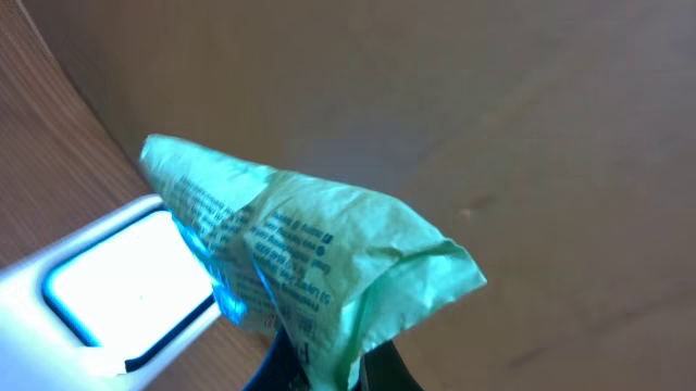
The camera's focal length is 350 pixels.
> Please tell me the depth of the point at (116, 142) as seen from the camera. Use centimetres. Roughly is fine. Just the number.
35
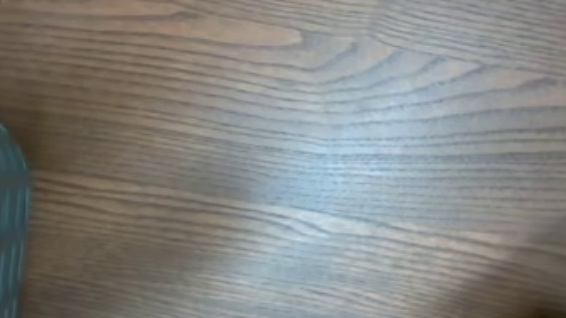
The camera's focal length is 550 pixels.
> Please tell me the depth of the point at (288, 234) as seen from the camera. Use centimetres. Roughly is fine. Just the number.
39
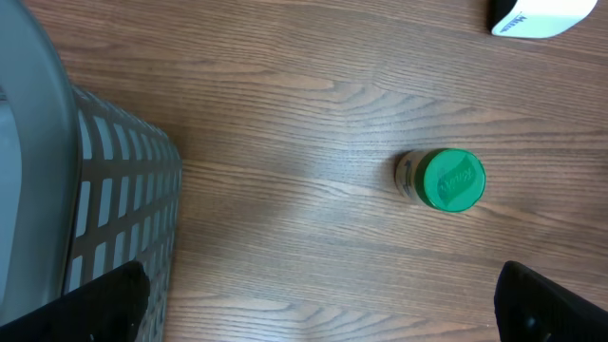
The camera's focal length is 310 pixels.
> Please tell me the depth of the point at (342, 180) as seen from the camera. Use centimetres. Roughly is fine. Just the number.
39
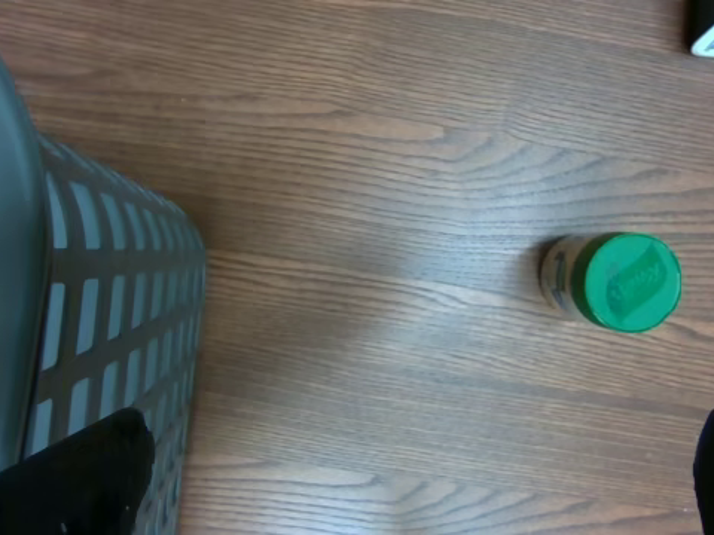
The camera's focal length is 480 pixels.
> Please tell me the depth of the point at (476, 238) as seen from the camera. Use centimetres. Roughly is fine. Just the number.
38
